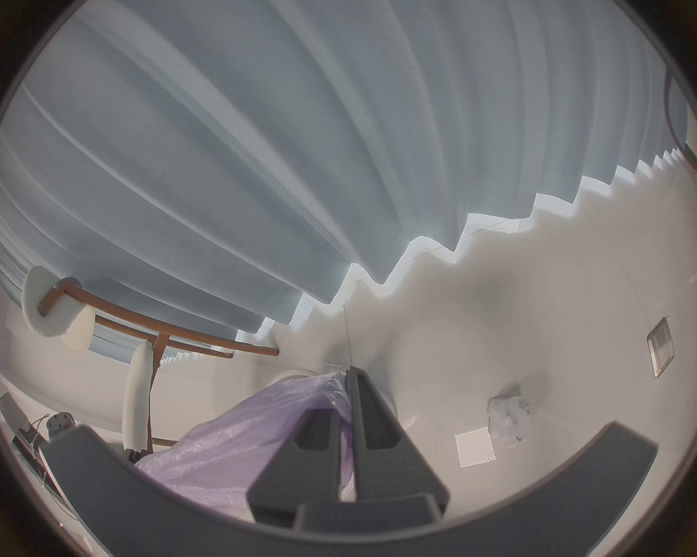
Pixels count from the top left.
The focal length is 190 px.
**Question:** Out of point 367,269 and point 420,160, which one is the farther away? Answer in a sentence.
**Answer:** I'd go with point 367,269.

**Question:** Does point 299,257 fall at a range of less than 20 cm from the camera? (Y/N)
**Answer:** N.

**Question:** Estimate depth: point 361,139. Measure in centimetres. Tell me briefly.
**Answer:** About 29.4 cm from the camera.

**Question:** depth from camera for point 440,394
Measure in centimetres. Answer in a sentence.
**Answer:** The camera is 36.8 cm from point 440,394.

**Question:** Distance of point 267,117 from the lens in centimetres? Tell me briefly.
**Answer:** About 19.3 cm from the camera.

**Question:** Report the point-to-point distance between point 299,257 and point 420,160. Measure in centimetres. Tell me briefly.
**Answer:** About 33.6 cm apart.

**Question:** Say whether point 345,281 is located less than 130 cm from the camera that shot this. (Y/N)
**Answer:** Y.

